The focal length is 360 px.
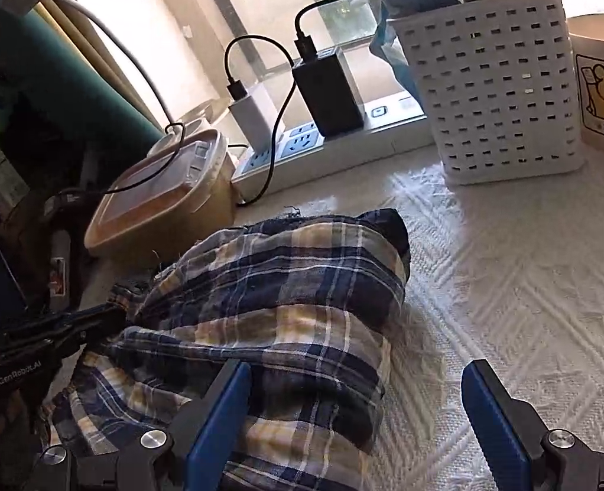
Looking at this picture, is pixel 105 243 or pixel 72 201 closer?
pixel 105 243

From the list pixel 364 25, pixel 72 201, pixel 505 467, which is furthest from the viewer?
pixel 364 25

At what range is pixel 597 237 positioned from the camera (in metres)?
0.141

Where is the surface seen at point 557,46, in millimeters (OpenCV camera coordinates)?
(124, -107, 133)

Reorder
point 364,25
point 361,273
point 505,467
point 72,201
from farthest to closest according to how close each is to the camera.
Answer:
point 364,25, point 72,201, point 361,273, point 505,467

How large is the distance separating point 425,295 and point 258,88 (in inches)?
10.15

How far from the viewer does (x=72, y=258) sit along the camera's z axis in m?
0.380

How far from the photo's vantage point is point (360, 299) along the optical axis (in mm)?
141

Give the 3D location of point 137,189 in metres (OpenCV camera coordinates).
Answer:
(-0.163, -0.056, 0.332)

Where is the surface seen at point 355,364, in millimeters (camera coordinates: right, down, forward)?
(19, 43, 126)

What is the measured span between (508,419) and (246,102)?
0.321 meters

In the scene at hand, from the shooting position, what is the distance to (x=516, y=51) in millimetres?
144

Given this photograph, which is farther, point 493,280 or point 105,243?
point 105,243

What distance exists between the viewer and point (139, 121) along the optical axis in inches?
15.66

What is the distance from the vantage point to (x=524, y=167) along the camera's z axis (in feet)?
0.626

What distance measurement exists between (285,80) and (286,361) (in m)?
2.042

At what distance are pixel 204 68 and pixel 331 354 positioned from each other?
2082mm

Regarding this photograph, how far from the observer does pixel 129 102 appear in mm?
400

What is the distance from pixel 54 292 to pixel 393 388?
39.9cm

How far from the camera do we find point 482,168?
8.07 inches

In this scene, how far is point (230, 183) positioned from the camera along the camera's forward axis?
0.330 m

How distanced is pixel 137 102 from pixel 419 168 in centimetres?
36.2

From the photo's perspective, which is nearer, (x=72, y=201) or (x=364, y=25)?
(x=72, y=201)
